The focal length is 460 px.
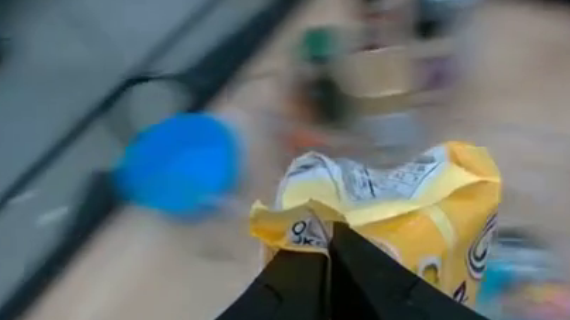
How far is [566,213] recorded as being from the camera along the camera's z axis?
404 mm

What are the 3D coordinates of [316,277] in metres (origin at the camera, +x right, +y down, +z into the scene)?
(0.005, 0.019, 0.076)

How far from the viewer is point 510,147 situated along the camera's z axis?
0.453 m

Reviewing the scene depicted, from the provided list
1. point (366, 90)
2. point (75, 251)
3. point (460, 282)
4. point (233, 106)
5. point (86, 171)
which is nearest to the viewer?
point (460, 282)

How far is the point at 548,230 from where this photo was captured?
39.6 cm

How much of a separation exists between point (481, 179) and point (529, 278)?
0.293 m

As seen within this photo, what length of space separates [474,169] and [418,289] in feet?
0.214

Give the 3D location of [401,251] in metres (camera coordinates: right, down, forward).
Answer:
(0.027, 0.021, 0.107)

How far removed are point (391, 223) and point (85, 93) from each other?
1.860 m

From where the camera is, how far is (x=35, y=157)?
165.1 centimetres

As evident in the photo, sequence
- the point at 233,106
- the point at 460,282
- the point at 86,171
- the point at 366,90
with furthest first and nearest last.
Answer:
the point at 86,171
the point at 233,106
the point at 366,90
the point at 460,282

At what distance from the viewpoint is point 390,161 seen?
17.45 inches

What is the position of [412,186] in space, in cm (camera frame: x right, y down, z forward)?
(3.3, 0.7, 11.9)

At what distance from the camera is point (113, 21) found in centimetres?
180.5

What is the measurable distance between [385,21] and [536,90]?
17.7cm

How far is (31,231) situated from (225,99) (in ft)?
3.901

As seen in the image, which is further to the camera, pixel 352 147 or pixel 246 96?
pixel 246 96

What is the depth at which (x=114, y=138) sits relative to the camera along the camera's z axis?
1.613 m

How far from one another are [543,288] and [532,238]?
46 millimetres

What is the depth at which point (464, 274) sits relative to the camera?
0.389ft

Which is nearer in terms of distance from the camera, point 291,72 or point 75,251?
point 75,251

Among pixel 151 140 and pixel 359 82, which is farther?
pixel 151 140

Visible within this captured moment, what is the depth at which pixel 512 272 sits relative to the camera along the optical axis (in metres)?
0.364
